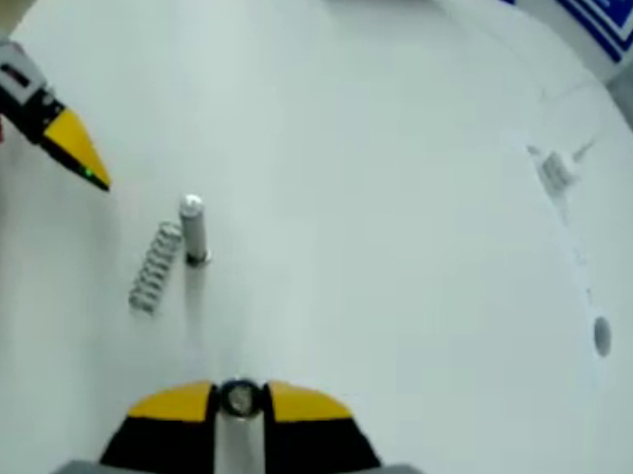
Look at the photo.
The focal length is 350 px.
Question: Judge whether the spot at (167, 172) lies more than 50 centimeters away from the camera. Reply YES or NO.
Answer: NO

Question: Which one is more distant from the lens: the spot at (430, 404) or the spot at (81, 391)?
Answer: spot at (430, 404)

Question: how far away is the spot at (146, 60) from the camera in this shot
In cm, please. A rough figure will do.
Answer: 26

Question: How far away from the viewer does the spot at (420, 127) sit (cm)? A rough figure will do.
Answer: 30

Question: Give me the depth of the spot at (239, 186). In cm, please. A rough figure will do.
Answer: 23

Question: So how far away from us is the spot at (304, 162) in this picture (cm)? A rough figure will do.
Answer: 25

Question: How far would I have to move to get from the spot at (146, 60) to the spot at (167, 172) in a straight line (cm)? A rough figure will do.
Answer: 14

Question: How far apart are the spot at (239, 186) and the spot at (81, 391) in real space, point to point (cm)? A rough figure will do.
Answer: 16

